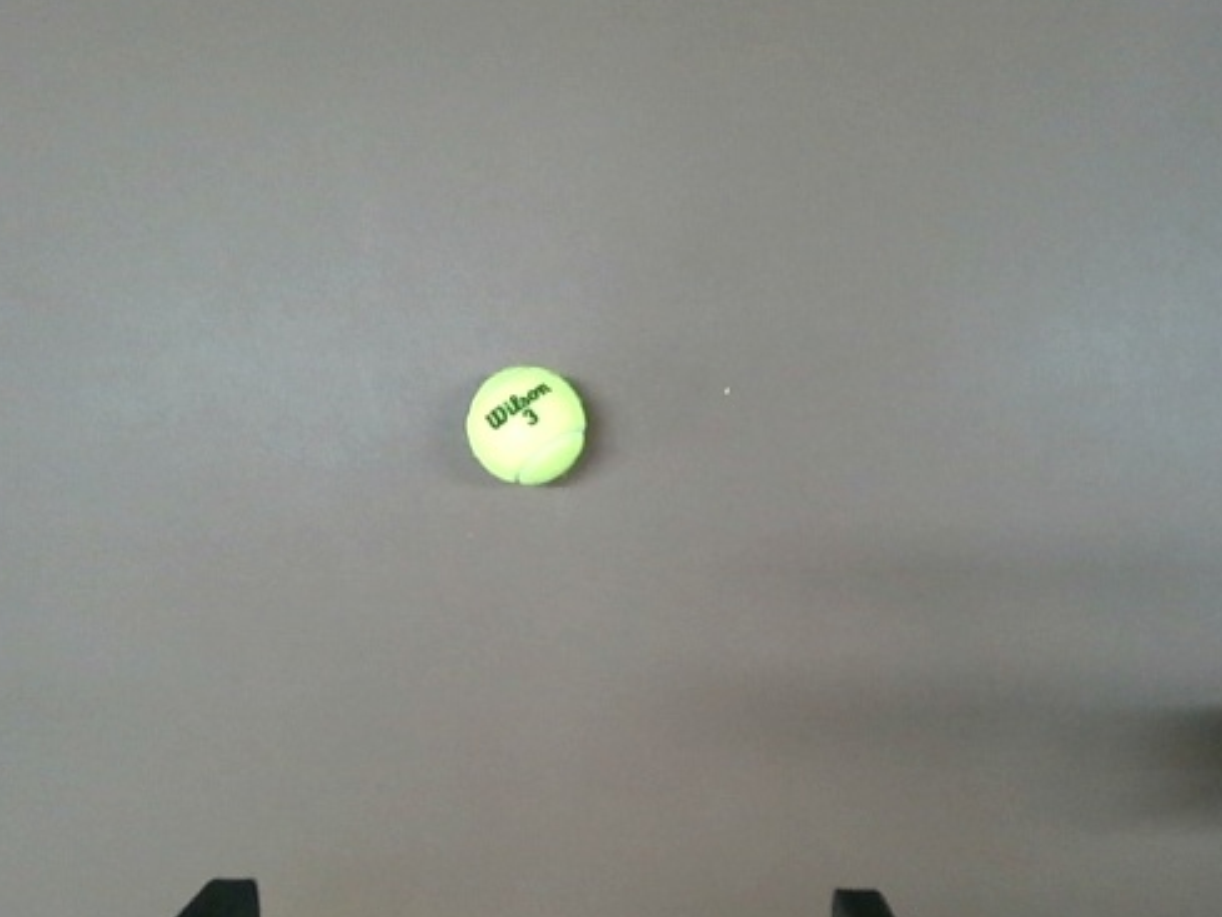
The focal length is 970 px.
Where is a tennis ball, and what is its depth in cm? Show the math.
Pixel: (526, 418)
Edge pixels: (468, 426), (586, 426)
Size in the image = 586 - 468 = 118 px
Actual size ~ 6.7 cm
Distance from the camera = focal length * actual size / size in the image = 970 * 6.7 / 118 = 55.1 cm
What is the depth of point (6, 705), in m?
0.64
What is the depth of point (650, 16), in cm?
57.1
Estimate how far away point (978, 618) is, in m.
0.61
